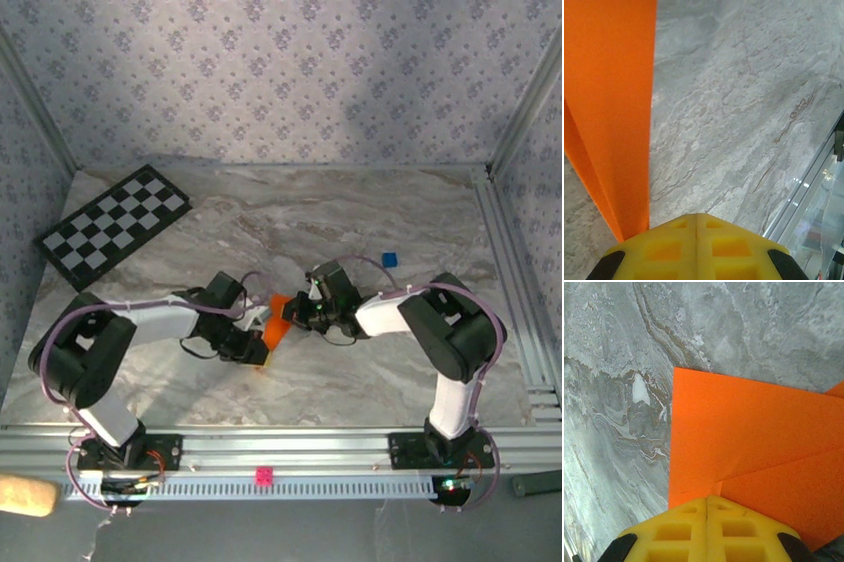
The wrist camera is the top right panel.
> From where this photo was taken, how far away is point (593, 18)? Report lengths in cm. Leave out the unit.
6.1
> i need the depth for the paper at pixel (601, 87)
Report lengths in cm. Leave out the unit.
6.8
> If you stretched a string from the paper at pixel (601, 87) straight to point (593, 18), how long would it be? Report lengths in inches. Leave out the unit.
0.8
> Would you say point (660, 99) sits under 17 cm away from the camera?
Yep.
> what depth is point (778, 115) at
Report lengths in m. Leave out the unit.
0.167
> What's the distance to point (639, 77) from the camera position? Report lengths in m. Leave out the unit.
0.078
